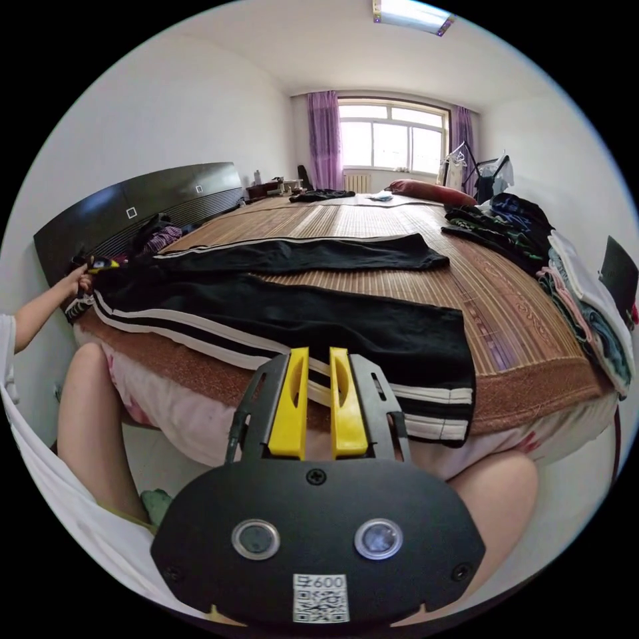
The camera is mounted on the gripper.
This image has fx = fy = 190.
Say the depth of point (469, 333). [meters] Roughly 0.215m.
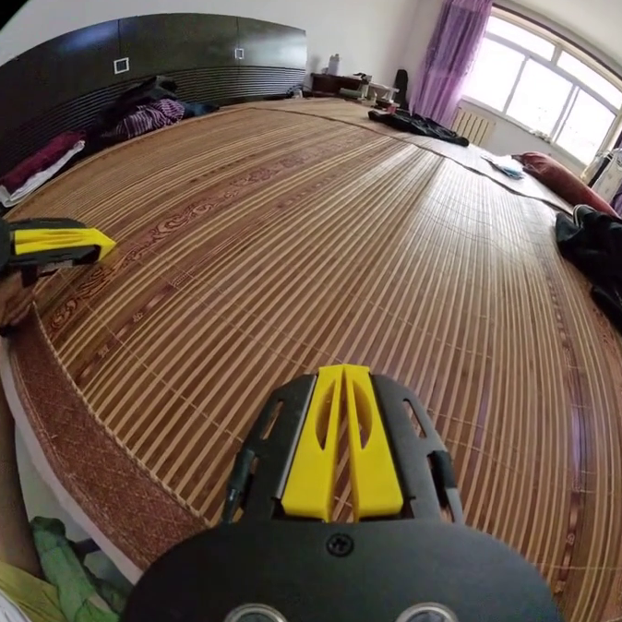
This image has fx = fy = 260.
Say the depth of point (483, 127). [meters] Roughly 3.025m.
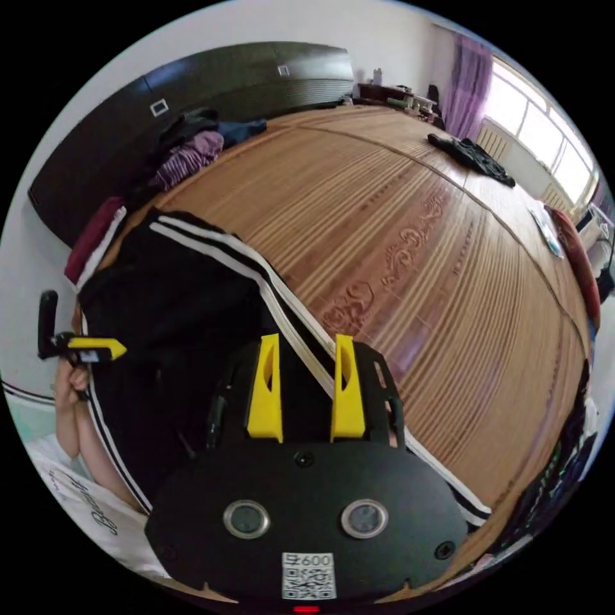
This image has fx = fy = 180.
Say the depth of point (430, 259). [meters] Roughly 0.276m.
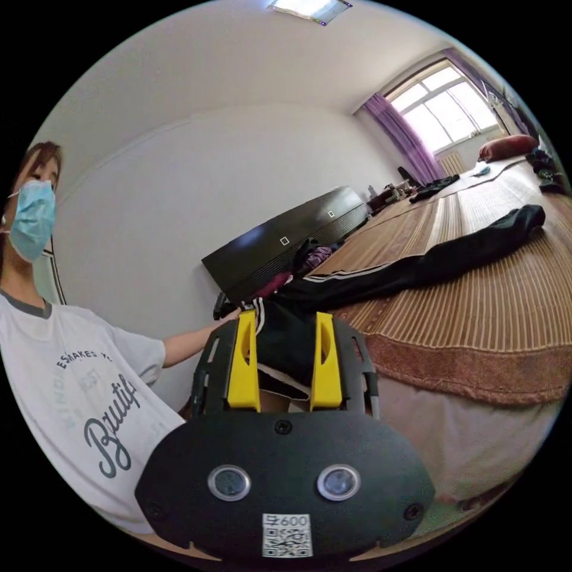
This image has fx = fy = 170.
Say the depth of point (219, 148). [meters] Roughly 1.628m.
